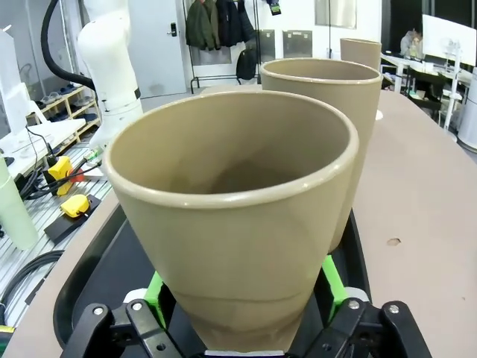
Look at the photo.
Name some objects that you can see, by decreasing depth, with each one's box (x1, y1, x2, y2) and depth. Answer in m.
- black clothes rack: [182, 0, 262, 94]; 3.934 m
- black backpack: [236, 48, 257, 81]; 3.439 m
- green jacket: [186, 0, 220, 51]; 3.175 m
- wooden shoe rack: [28, 86, 101, 151]; 2.528 m
- black office chair: [405, 68, 448, 122]; 2.226 m
- black tray: [54, 210, 370, 358]; 0.240 m

